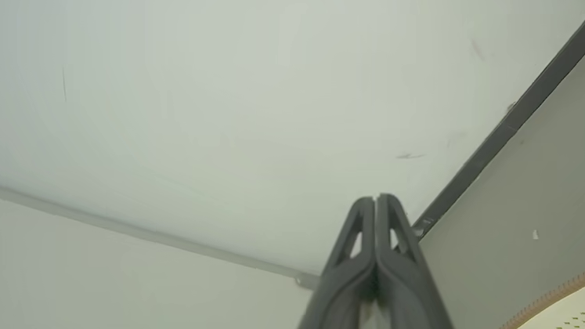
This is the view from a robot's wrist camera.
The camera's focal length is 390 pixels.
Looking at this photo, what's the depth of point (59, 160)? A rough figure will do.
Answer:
35 inches
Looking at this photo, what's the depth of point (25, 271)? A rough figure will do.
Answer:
33 inches
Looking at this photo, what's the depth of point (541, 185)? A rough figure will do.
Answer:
24 inches
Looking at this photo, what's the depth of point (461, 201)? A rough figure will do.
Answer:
32 inches
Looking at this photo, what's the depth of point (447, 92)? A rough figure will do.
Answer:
27 inches
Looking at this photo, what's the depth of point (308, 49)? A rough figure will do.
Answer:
27 inches
